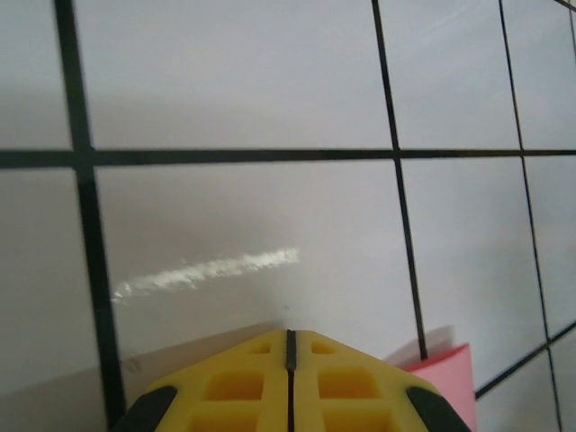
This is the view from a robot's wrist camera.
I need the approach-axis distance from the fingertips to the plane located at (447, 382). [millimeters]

17 millimeters

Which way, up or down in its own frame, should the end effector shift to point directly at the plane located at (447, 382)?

Down

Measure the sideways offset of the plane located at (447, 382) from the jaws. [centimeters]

Right 5.6 centimeters

